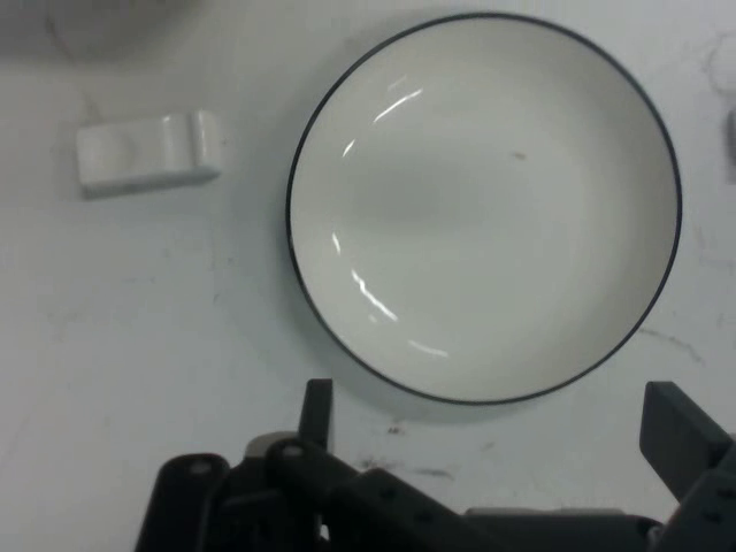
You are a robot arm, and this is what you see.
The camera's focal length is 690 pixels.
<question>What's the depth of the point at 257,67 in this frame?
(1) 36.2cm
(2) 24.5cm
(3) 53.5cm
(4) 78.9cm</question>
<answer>1</answer>
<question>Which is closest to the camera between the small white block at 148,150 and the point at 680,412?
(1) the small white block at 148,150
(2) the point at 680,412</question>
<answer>2</answer>
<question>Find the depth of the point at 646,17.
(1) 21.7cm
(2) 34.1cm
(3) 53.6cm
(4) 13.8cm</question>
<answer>2</answer>
